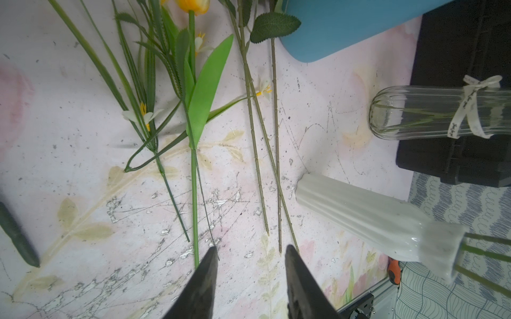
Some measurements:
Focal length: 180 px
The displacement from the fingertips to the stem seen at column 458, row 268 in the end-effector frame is 6.8 inches to the right, 2.3 inches down and 1.2 inches forward.
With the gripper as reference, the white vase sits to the right.
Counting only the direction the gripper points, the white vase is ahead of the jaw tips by 2.8 inches.
